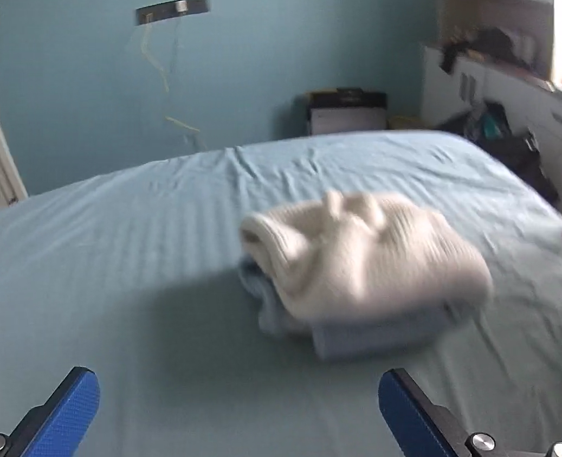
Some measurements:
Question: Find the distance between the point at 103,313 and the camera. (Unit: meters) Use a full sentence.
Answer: Seen from the camera, the point at 103,313 lies at a depth of 0.454 m.

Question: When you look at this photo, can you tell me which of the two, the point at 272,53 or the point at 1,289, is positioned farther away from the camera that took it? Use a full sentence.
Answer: Given the point at 272,53 and the point at 1,289, the farther one from the lens is the point at 272,53.

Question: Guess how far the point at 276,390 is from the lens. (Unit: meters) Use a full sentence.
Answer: Looking through the camera, the point at 276,390 is about 0.362 m away.

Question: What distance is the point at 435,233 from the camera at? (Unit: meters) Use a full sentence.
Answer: In this image, the depth of the point at 435,233 is roughly 0.382 m.

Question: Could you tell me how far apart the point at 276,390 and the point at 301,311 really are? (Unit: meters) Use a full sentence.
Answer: The segment joining the point at 276,390 and the point at 301,311 has a length of 0.104 m.

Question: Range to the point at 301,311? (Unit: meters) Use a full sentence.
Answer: The point at 301,311 has a depth from the camera of 0.351 m.

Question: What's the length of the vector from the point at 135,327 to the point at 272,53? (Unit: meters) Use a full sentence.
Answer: The direct distance between the point at 135,327 and the point at 272,53 works out to 1.583 m.

